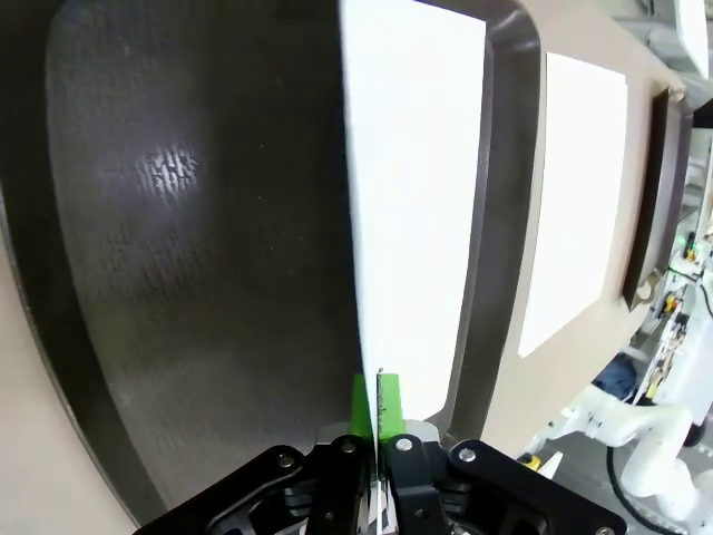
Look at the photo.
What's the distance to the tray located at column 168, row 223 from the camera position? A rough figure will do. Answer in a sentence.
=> Judging by eye, the tray located at column 168, row 223 is 0.15 m from the camera.
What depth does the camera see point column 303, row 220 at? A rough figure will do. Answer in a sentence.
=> From the lens, point column 303, row 220 is about 0.19 m away.
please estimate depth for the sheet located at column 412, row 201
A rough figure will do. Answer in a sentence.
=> From where the picture was taken, the sheet located at column 412, row 201 is about 0.23 m away.
